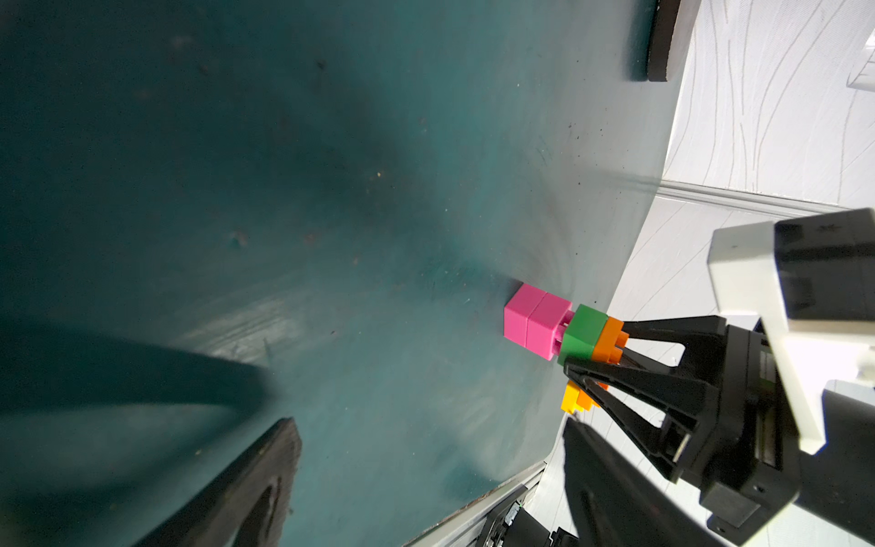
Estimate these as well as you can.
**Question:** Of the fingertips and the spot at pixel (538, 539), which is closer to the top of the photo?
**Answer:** the fingertips

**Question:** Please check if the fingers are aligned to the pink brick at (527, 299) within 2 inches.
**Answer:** no

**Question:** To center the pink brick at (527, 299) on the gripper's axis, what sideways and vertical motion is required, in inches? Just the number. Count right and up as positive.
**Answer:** 2.6, -1.2

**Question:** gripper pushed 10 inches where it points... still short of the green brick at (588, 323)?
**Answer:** no

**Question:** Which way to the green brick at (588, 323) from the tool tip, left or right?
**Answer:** right

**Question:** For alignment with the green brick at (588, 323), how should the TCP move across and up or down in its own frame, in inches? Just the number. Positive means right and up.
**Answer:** 4.1, -1.5

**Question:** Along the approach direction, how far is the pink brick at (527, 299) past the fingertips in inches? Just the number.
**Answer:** 4.8

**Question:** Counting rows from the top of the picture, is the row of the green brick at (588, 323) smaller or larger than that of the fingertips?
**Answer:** smaller

